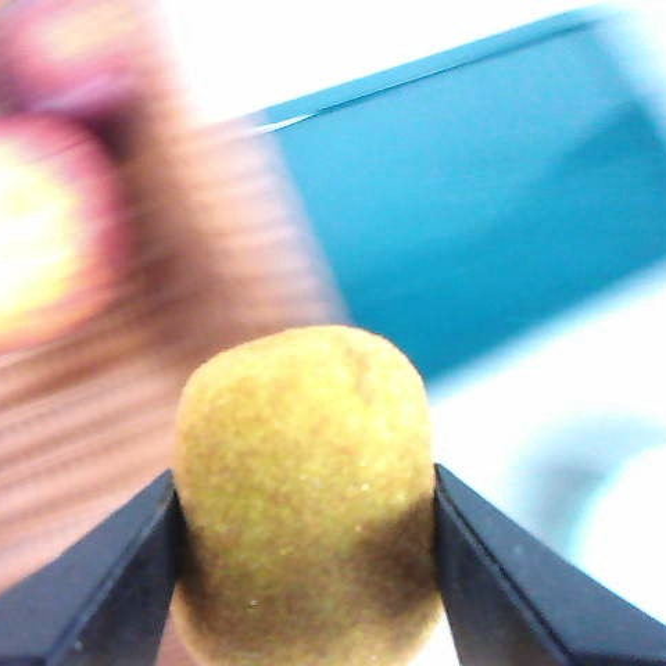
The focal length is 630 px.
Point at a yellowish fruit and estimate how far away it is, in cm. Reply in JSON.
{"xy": [304, 493], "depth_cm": 9.8}
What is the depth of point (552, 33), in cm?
37.9
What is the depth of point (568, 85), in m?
0.369
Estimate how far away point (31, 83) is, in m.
0.239
